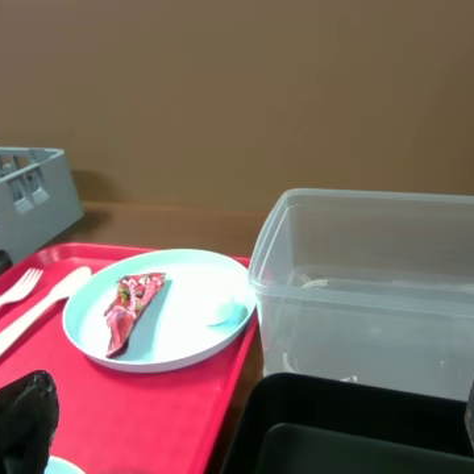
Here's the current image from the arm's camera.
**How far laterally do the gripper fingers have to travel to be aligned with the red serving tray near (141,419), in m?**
Around 0.090 m to the left.

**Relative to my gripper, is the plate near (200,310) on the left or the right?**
Left, judging by the image.

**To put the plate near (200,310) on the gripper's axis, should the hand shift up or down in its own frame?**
Move down.

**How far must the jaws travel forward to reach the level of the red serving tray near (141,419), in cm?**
15.6 cm from the fingertips.

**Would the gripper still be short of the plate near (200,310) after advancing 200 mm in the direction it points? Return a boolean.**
True

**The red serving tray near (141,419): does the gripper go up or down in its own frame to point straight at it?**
Go down.

